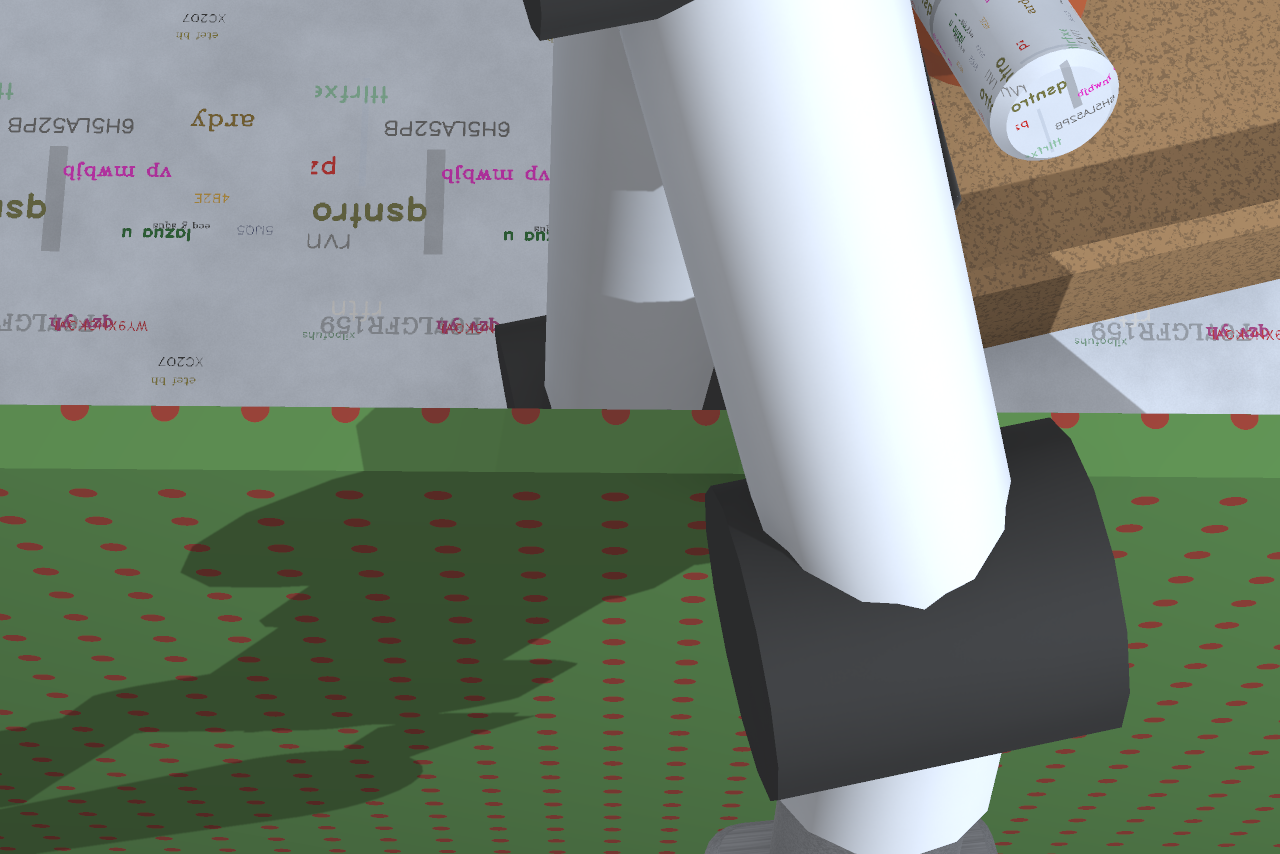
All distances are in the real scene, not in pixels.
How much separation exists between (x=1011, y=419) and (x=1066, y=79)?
1.688ft

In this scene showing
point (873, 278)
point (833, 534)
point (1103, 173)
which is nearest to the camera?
point (873, 278)

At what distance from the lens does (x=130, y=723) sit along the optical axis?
3.550ft

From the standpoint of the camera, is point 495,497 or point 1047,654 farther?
point 495,497

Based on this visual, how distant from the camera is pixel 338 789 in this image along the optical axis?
3.910 feet

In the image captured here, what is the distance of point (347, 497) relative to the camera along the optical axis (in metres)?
0.82

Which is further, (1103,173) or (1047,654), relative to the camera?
(1103,173)

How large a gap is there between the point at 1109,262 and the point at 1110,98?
0.08 m

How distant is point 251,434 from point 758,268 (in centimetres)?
21.2

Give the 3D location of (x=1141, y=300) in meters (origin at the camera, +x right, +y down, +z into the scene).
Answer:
(0.253, -0.064, 1.367)

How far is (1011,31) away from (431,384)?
33.6 centimetres

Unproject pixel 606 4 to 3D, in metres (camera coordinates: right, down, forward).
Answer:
(-0.007, -0.093, 0.594)

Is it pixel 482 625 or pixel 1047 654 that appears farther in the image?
pixel 482 625

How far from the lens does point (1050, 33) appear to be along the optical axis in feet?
4.22

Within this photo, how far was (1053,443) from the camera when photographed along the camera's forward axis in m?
0.73

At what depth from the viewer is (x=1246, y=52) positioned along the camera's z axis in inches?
56.36

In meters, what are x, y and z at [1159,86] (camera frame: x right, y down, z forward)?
(0.273, -0.179, 1.424)

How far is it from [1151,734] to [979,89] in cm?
35.8

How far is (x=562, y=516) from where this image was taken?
0.84 metres

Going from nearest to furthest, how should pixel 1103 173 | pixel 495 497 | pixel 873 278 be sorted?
pixel 873 278
pixel 495 497
pixel 1103 173

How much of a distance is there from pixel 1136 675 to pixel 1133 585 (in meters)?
0.12

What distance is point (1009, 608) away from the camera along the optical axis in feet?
2.33

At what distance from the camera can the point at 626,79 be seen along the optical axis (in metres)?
0.70
